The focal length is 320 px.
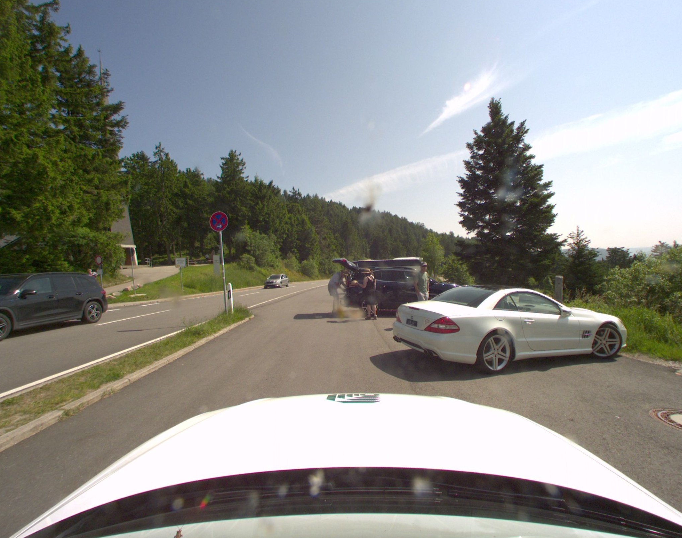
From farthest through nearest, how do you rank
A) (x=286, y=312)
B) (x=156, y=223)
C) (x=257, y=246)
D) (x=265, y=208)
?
(x=156, y=223)
(x=265, y=208)
(x=257, y=246)
(x=286, y=312)

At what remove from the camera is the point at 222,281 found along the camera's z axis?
114 ft

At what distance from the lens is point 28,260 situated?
67.5ft

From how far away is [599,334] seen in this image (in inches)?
227

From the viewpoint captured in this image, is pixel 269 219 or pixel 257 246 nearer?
pixel 257 246

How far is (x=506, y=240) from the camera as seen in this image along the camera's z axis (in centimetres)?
1935

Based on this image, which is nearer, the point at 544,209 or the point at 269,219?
the point at 544,209

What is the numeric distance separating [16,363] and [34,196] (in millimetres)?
17514

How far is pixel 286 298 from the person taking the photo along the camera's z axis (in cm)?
1822

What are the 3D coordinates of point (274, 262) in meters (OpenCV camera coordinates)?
(-11.59, -1.04, 57.24)

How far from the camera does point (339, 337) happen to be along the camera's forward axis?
7602 mm

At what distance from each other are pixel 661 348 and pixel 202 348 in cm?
893

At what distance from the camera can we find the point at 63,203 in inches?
841

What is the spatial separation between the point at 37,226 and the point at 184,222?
48.6 metres

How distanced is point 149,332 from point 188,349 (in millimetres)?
2801

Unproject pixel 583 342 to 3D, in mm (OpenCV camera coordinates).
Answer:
(4234, 1259, 5518)

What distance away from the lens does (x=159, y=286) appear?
2615 cm

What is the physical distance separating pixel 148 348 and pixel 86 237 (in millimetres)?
24946

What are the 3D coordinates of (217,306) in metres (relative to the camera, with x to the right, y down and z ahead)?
(-5.68, 1.72, 15.06)

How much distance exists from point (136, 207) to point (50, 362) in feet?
220

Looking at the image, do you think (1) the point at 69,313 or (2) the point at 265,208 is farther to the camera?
(2) the point at 265,208

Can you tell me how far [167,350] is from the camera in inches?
242

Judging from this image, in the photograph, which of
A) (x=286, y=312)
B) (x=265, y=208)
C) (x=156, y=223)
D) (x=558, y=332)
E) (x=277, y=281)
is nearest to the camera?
(x=558, y=332)
